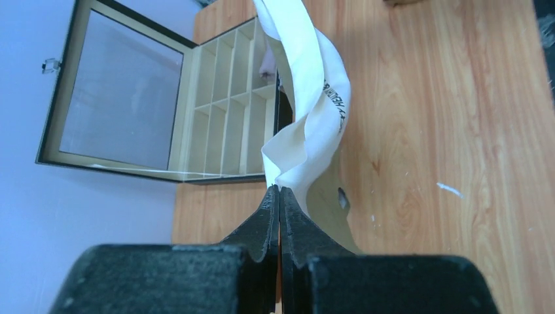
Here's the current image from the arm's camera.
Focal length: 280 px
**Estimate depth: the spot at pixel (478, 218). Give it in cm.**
Roughly 33.3 centimeters

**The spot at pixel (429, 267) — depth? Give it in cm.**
Roughly 3.3 centimeters

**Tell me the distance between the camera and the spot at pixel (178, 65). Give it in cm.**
Roughly 68.7 centimeters

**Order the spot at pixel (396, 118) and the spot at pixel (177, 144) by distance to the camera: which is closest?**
The spot at pixel (396, 118)

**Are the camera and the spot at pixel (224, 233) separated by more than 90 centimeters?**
No

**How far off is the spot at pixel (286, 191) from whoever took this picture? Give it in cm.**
Roughly 13.2 centimeters

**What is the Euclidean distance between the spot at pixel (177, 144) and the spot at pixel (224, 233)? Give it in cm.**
Roughly 23.0 centimeters

